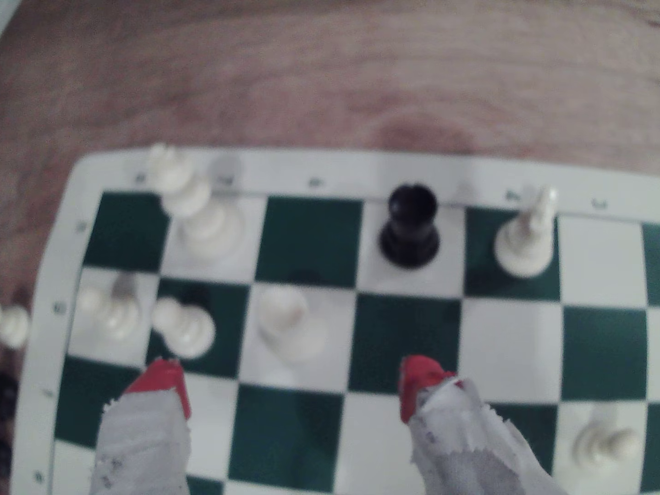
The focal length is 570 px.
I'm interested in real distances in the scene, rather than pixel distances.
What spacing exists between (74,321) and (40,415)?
0.142 ft

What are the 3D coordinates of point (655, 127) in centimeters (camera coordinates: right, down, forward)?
(15.2, -5.7, 21.9)

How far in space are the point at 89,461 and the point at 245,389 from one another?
7.1 centimetres

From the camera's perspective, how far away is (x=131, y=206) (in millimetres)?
223

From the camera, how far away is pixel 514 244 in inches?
7.45

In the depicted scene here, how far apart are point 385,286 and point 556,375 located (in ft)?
0.231

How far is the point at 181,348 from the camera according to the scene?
19.1cm

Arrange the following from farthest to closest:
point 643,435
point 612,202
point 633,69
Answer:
point 633,69 > point 612,202 > point 643,435

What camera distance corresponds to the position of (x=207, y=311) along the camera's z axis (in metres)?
0.203

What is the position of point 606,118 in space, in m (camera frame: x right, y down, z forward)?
(0.124, -0.059, 0.222)

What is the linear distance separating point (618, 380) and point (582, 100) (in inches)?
4.97

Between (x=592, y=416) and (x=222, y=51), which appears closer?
(x=592, y=416)

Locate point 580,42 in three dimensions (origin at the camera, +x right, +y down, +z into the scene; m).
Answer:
(0.124, -0.104, 0.241)

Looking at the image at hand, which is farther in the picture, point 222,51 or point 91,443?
point 222,51

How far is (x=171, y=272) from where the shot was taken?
0.689ft

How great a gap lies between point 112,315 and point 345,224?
0.308 ft

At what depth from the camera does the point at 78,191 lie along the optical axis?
22.9cm

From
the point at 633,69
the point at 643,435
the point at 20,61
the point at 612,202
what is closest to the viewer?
the point at 643,435

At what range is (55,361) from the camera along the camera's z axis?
0.654 feet

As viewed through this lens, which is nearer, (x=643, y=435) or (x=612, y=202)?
(x=643, y=435)

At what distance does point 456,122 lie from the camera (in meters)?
0.226

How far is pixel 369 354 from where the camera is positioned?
19.2 centimetres

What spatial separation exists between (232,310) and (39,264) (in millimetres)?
95
